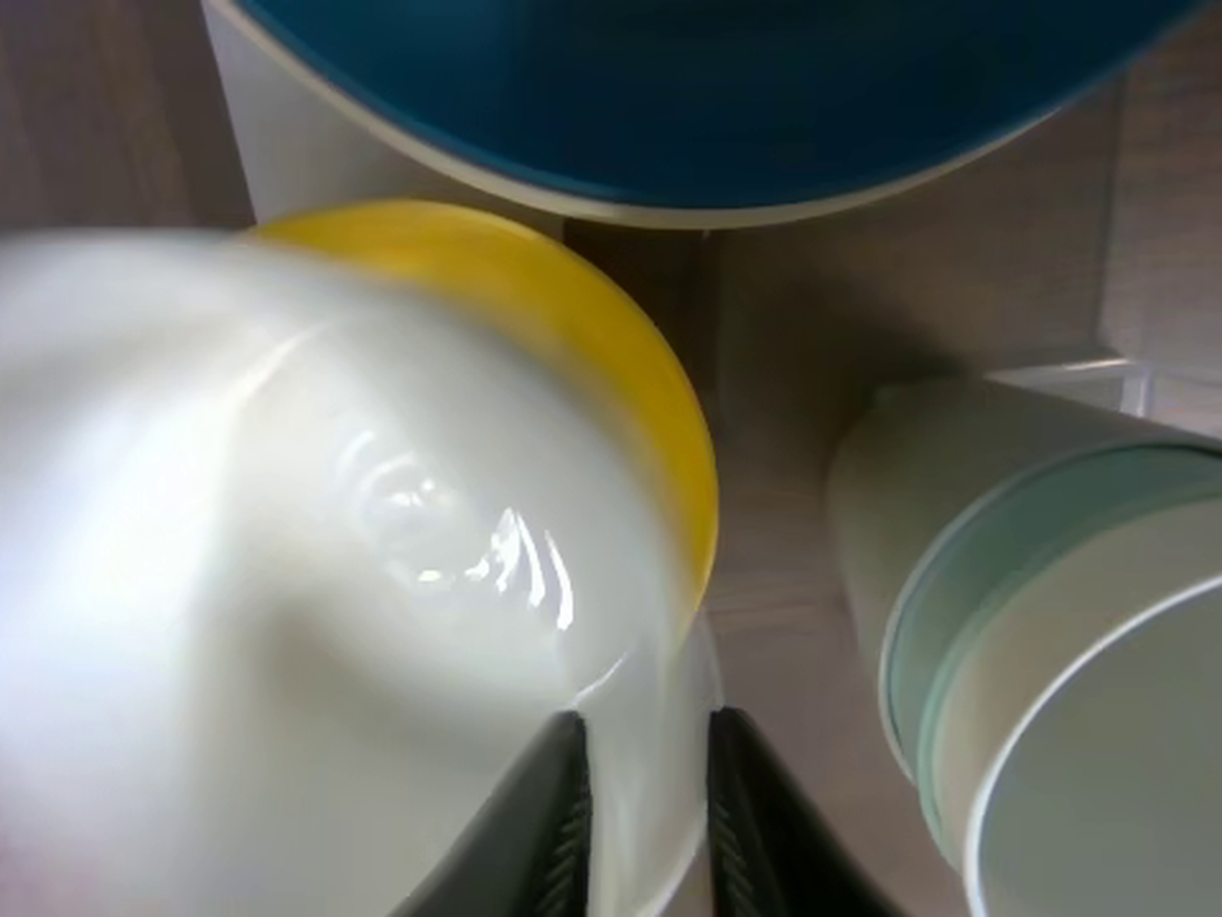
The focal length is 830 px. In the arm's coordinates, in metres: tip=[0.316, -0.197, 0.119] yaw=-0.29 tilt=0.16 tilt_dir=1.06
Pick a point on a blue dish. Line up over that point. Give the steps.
Blue dish: at (645, 103)
Where the gripper would land: (637, 444)
Gap right in the picture ≈ 0.000 m
Gap up in the picture ≈ 0.079 m
Picture right, in the arm's axes = (cos(yaw), sin(yaw)) = (cos(-0.29), sin(-0.29)) = (0.958, -0.286)
Picture up, in the arm's axes = (-sin(yaw), cos(yaw)) = (0.286, 0.958)
Move = gap right · picture right + gap up · picture up = 0.000 · (0.958, -0.286) + 0.079 · (0.286, 0.958) = (0.023, 0.076) m
Target = tip + move = (0.316, -0.197) + (0.023, 0.076) = (0.339, -0.121) m
Length of the move = √(0.023² + 0.076²) = 0.079 m
Lined up before moving (within 0.02 m)? 0.079 ≥ 0.02, so no
